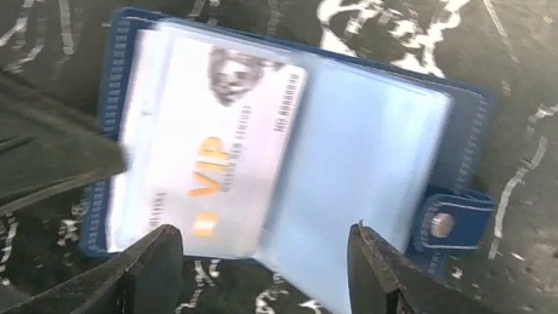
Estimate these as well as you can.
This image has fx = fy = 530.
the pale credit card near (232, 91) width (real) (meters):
0.055
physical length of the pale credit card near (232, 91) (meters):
0.089
